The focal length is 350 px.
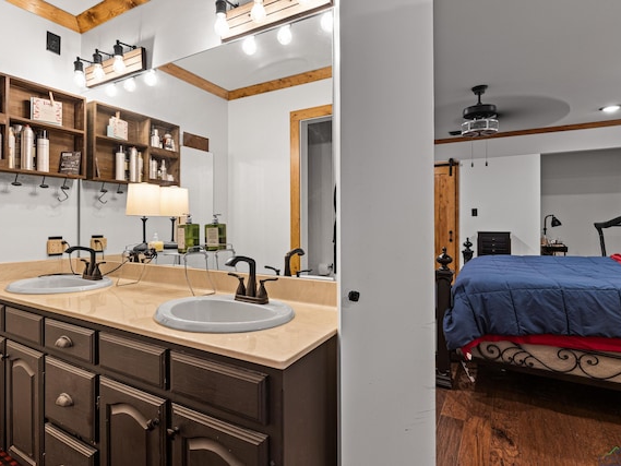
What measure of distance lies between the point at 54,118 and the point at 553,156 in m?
6.69

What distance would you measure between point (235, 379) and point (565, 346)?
218 cm

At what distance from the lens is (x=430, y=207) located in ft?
4.04

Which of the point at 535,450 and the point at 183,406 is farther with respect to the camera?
the point at 535,450

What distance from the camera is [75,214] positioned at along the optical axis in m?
2.30

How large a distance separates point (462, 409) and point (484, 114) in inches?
117

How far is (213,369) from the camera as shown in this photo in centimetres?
105

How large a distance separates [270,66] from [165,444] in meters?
1.68

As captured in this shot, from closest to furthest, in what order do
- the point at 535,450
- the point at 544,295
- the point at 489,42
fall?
1. the point at 535,450
2. the point at 544,295
3. the point at 489,42

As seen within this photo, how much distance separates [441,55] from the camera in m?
2.93

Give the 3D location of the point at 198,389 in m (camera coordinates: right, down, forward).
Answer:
(-0.35, 0.48, 1.08)

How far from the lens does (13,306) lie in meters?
1.67

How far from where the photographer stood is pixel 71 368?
4.63 feet

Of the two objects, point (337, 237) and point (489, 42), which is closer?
point (337, 237)

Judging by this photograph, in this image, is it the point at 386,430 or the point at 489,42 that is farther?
the point at 489,42

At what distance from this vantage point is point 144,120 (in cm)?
215

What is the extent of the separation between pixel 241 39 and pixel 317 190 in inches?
35.4

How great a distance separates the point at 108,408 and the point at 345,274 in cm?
102

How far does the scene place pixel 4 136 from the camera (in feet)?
6.38

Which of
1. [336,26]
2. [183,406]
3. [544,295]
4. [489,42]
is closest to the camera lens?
[183,406]

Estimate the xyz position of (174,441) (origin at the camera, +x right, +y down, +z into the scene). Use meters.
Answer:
(-0.44, 0.67, 1.13)

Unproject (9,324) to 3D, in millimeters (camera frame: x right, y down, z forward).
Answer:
(-1483, 452, 1685)

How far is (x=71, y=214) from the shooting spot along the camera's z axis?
2292 millimetres
